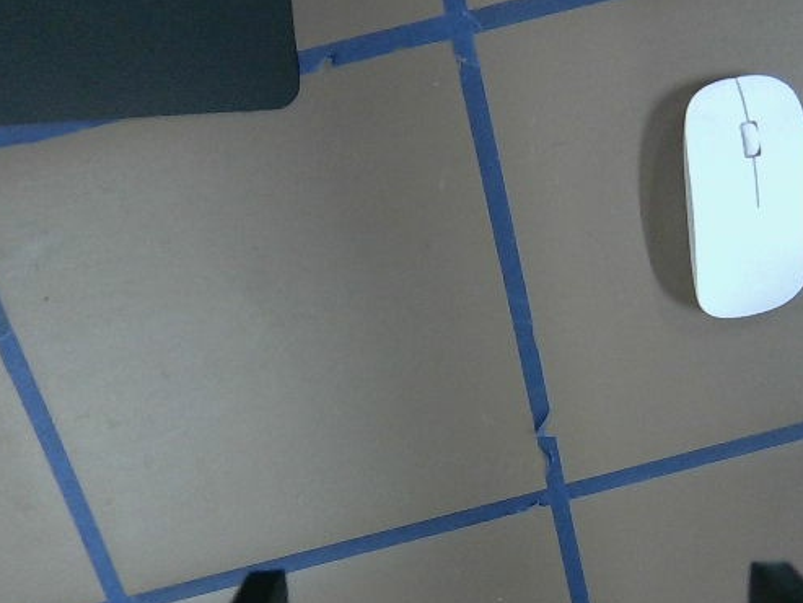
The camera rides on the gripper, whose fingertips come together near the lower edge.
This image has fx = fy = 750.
For the jaws to point directly at the mouse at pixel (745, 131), the camera frame direction is up.
With respect to the fingers, the mouse is located on the right.
